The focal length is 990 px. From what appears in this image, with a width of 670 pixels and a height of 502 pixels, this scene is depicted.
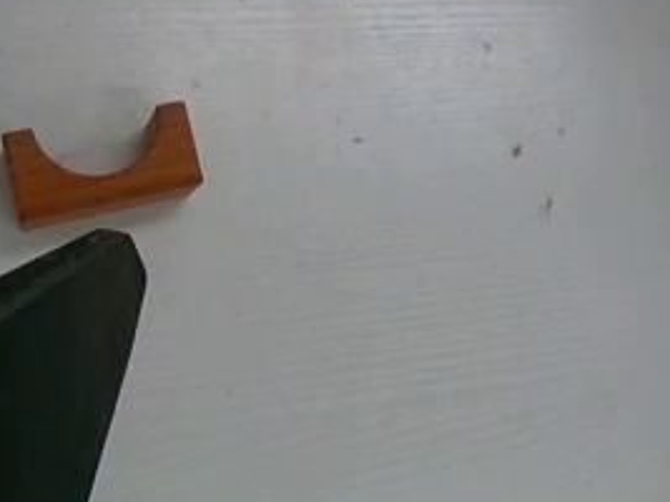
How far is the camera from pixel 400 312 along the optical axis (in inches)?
15.25

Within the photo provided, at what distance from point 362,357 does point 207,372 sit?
0.191 feet

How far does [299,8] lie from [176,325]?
0.13 metres

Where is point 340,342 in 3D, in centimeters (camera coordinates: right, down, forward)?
(0.3, 3.4, 38.0)

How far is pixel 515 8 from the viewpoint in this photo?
1.357ft

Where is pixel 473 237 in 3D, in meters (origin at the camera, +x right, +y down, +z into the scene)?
(0.057, -0.006, 0.398)

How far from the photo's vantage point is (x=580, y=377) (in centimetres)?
40.6

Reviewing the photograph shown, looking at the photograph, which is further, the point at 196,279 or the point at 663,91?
the point at 663,91

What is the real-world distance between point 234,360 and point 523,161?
0.14m

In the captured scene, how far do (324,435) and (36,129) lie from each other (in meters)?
0.15

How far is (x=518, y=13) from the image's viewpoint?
1.357 ft

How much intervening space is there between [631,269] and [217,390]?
182 millimetres

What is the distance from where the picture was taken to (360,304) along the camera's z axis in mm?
383

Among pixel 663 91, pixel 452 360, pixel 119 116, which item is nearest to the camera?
pixel 119 116

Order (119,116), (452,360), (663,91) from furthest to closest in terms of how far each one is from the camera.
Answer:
1. (663,91)
2. (452,360)
3. (119,116)

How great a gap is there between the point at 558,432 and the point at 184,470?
5.83 inches

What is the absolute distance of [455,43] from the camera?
0.40m

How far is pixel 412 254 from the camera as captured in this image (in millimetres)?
391

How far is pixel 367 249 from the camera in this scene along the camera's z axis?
38.6 cm

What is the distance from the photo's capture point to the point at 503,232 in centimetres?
40.3

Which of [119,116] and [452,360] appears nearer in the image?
[119,116]

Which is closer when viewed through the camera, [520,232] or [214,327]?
[214,327]

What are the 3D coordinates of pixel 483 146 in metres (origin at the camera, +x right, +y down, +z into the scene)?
(0.062, -0.043, 0.403)
